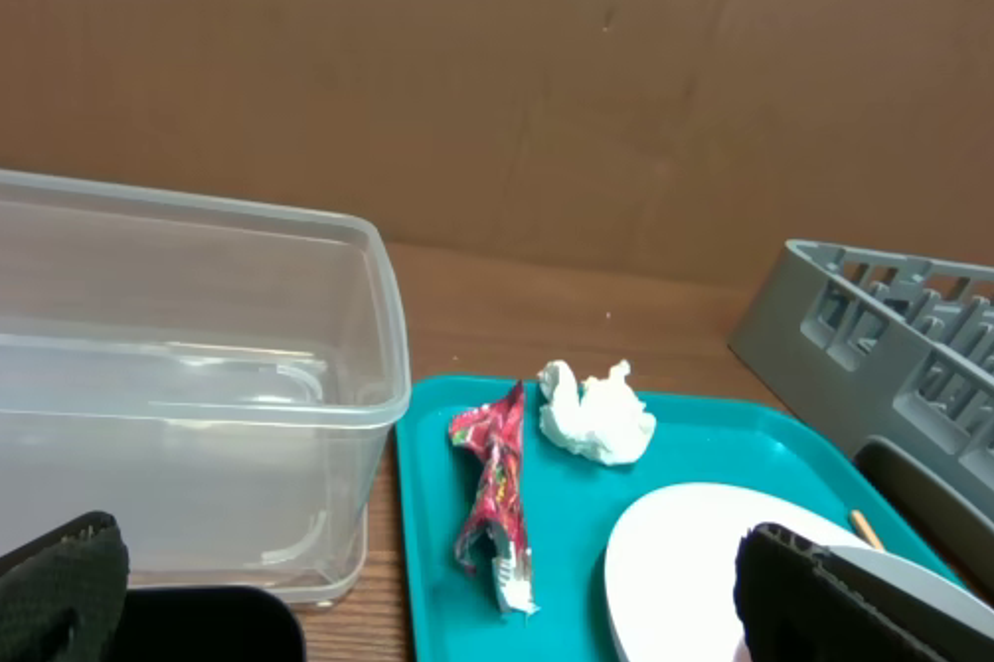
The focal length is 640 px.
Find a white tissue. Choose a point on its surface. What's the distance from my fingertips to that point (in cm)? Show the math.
Where the fingertips would meet: at (427, 549), depth ≈ 9.5 cm
White tissue: at (601, 427), depth ≈ 37.8 cm
Ahead = object depth - fingertip depth = 37.8 - 9.5 = 28.3 cm
Right of the fingertips ≈ 9.9 cm
Down from the fingertips ≈ 2.9 cm
Total distance = √(ahead² + right² + down²) = √(28.3² + 9.9² + 2.9²) = 30.1 cm
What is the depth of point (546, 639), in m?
0.279
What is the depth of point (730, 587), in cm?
32.0
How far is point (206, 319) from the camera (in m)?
0.389
